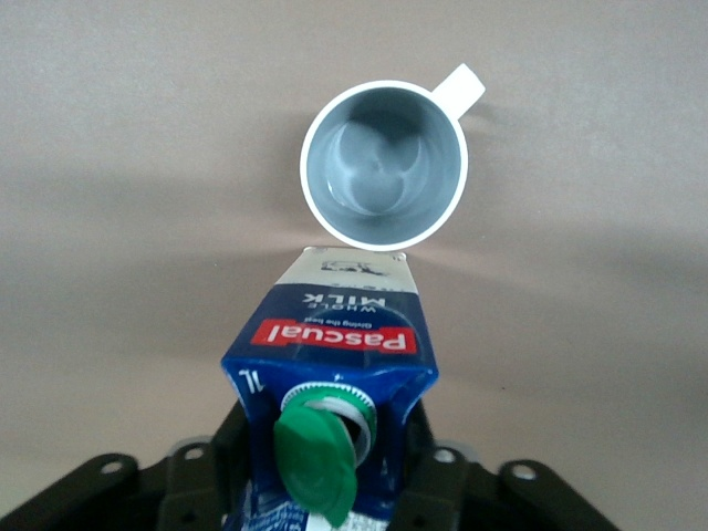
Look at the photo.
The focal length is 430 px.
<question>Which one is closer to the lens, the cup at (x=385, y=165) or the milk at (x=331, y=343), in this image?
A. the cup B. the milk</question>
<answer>B</answer>
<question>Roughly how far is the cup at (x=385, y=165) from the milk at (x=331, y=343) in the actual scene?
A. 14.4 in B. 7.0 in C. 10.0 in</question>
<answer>B</answer>
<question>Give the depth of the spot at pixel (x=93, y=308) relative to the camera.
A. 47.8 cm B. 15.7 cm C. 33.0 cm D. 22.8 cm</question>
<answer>C</answer>
